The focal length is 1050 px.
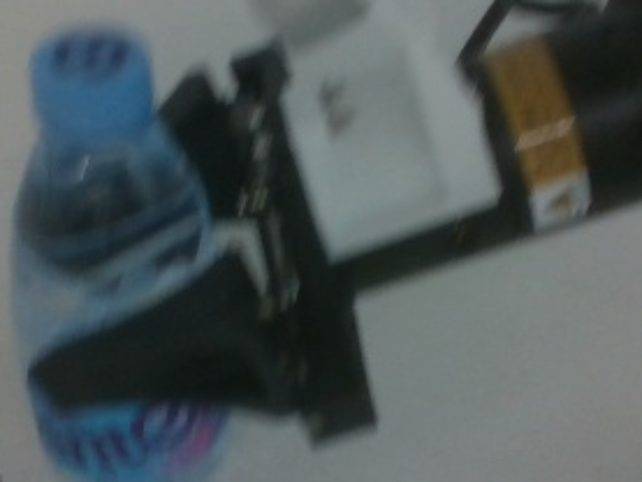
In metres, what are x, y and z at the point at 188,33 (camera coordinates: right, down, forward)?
(-0.077, -0.121, 0.610)

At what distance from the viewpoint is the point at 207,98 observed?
1.069 feet

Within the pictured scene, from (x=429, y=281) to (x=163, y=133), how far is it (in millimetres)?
189

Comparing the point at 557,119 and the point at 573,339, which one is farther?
the point at 573,339

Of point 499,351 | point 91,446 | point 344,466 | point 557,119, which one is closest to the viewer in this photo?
point 557,119

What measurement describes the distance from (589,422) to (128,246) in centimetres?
20.7

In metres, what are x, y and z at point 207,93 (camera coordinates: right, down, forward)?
(-0.035, -0.046, 0.327)

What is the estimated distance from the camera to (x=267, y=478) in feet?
1.26

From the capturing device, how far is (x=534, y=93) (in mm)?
276

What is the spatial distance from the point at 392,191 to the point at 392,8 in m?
0.05

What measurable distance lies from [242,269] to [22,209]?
6.7 cm

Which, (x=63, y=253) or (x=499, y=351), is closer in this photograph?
(x=63, y=253)

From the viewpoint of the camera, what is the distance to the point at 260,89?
30.0 centimetres

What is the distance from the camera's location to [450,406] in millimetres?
409

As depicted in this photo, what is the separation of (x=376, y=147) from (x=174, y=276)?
65mm

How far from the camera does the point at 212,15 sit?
62.5 cm

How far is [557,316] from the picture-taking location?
444 mm

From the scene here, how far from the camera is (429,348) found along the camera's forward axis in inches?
16.97

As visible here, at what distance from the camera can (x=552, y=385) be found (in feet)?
1.37

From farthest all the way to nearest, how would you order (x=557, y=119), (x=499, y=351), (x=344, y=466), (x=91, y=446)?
(x=499, y=351), (x=344, y=466), (x=91, y=446), (x=557, y=119)

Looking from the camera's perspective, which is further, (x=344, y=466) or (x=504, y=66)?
(x=344, y=466)

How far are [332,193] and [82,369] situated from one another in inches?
3.31

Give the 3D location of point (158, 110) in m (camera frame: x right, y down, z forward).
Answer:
(-0.051, -0.041, 0.329)
